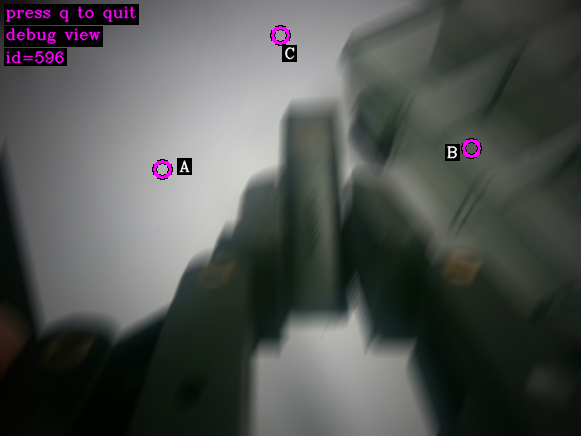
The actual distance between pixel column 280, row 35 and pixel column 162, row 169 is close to 12.2 cm.
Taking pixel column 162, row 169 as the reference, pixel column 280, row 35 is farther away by 4.3 cm.
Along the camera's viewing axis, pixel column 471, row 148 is 20.4 cm out.
